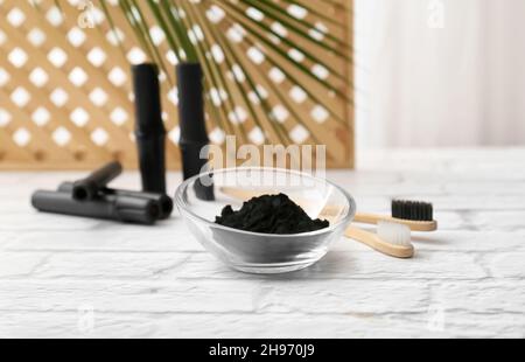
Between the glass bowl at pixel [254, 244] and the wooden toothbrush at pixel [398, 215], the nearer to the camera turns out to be the glass bowl.
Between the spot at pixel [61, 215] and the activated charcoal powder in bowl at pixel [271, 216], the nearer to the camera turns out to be the activated charcoal powder in bowl at pixel [271, 216].
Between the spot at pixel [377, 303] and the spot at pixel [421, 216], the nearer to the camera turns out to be the spot at pixel [377, 303].
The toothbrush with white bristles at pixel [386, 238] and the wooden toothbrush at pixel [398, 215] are 4.2 centimeters apart.
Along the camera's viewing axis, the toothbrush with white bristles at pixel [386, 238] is 75.3 centimeters out.
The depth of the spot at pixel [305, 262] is 70.5 centimeters.
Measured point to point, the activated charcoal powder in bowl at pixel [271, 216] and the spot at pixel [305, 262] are 3.5 centimeters apart.
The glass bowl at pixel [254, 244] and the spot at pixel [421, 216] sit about 14.7 centimeters from each other.
